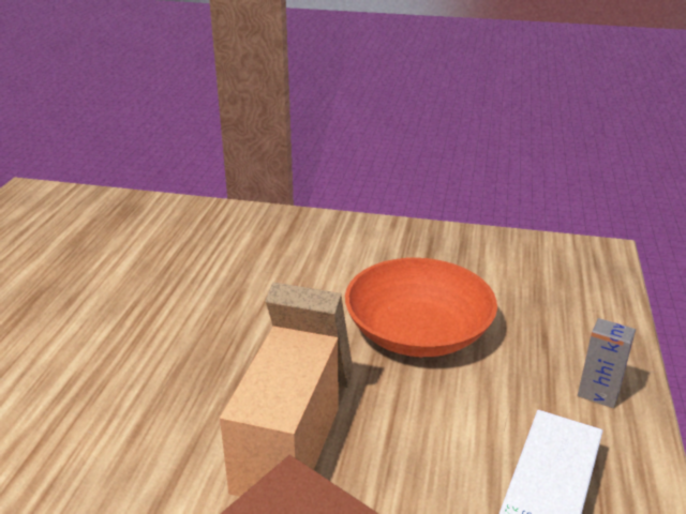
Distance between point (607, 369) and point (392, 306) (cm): 16.1
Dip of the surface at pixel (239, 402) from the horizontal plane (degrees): 0
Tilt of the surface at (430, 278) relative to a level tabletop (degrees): 54
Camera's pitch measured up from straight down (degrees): 58
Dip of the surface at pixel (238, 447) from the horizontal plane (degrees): 90
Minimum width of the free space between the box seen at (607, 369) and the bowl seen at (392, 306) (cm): 6.4
